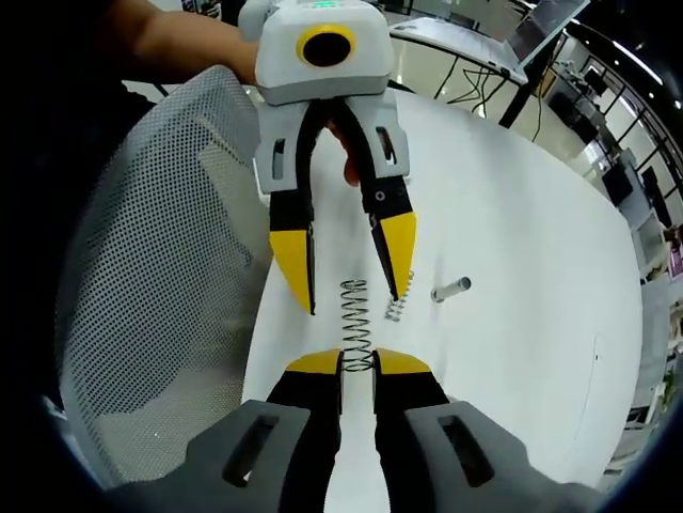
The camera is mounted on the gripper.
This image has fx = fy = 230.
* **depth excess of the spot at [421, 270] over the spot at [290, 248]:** 11.8 cm
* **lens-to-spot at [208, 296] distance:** 19.9 cm
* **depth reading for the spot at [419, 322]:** 21.4 cm
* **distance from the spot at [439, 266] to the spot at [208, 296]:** 25.1 cm
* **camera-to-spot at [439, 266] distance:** 23.8 cm
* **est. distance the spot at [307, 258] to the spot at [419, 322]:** 15.0 cm
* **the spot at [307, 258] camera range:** 11.8 cm
